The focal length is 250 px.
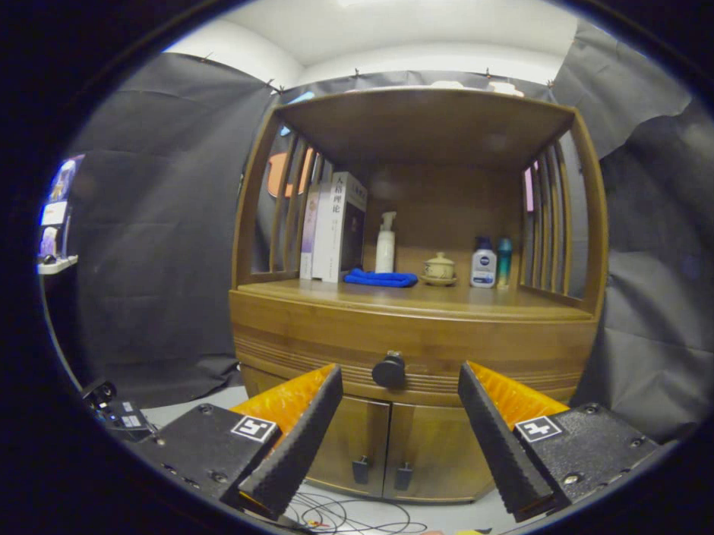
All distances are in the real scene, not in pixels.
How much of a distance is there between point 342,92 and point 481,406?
19.94 inches

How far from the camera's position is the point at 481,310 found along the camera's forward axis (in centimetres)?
27.8

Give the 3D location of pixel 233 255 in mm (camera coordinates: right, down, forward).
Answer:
(-209, -23, 372)

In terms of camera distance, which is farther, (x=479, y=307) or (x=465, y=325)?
(x=479, y=307)

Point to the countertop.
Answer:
(428, 297)

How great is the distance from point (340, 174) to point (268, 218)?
0.807 m

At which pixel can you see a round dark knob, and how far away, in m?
(389,369), 0.244 m

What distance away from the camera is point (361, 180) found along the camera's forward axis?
2.193 feet

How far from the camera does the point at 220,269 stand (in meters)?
1.074

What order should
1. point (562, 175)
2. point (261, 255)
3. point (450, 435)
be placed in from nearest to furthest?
point (450, 435), point (562, 175), point (261, 255)

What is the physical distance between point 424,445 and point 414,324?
0.236m

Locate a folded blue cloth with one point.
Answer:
[380, 278]

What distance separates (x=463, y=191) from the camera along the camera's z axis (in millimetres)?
576

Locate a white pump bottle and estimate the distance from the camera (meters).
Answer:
[385,243], 0.597 meters

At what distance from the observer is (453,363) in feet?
0.845

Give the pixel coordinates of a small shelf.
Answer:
(54, 267)

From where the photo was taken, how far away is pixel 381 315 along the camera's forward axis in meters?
0.287

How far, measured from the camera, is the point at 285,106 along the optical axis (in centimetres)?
36.1

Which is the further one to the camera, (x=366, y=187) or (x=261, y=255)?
(x=261, y=255)

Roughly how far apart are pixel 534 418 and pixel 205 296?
1253 mm

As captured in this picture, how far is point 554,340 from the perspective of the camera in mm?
215

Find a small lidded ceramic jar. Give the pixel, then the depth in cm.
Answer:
(438, 269), 52.7 cm

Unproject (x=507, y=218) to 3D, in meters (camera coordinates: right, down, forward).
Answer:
(0.386, -0.153, 0.537)
